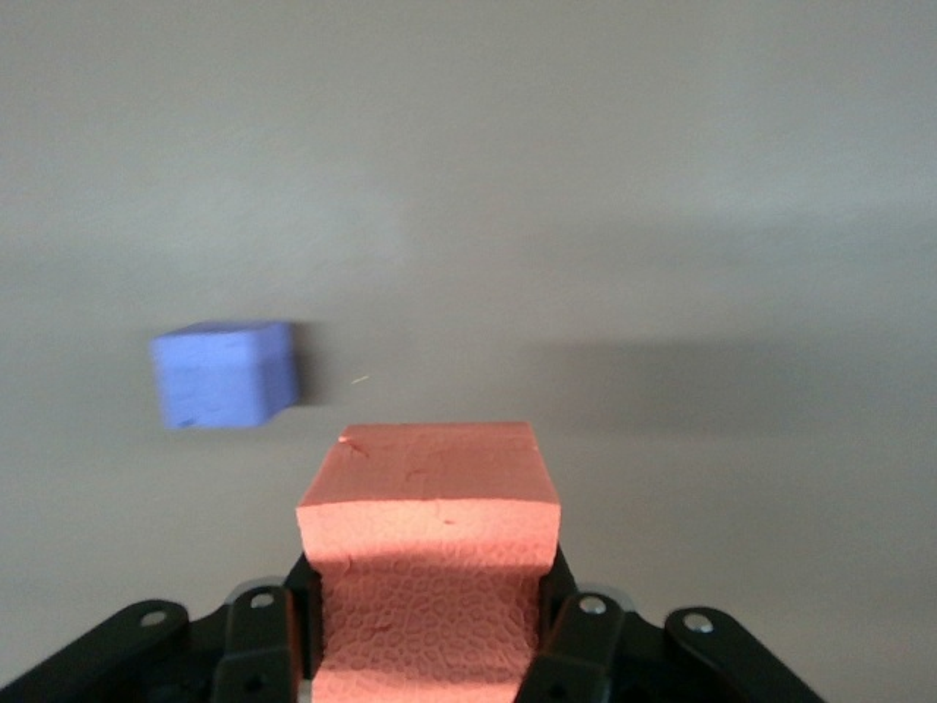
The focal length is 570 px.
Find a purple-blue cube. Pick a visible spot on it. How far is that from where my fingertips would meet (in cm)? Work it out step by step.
Where the fingertips would meet: pixel (437, 572), depth: about 16.4 cm
Purple-blue cube: pixel (224, 375), depth: about 34.2 cm
Forward = object depth - fingertip depth = 34.2 - 16.4 = 17.8 cm
Right of the fingertips: about -14.0 cm
Down from the fingertips: about -5.1 cm
Straight-line distance = sqrt(forward^2 + right^2 + down^2) = sqrt(17.8^2 + (-14.0)^2 + (-5.1)^2) = 23.2 cm
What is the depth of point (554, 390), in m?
0.394
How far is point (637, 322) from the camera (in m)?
0.382
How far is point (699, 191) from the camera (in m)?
0.362
